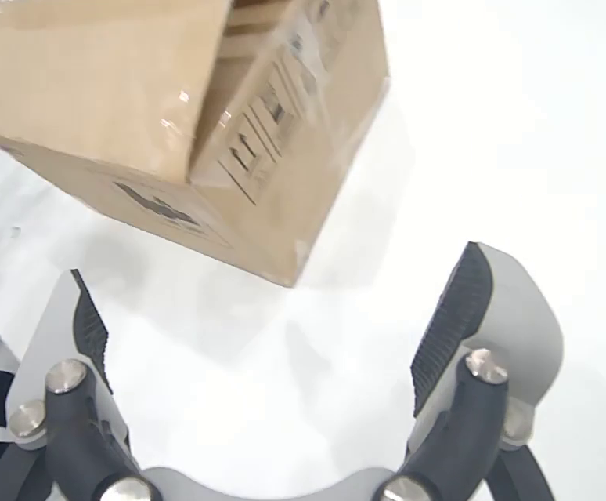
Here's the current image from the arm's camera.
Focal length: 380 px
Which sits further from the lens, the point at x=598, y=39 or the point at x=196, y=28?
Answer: The point at x=598, y=39, I'd say.
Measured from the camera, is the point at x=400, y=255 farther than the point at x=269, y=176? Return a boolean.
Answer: True
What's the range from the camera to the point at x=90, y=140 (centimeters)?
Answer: That's 22.7 cm.
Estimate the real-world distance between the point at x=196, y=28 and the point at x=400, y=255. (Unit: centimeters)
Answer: The distance is about 21.5 cm.
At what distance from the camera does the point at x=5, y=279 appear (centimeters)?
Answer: Roughly 45.4 cm.
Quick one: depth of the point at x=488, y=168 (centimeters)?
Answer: It's 30.9 cm away.
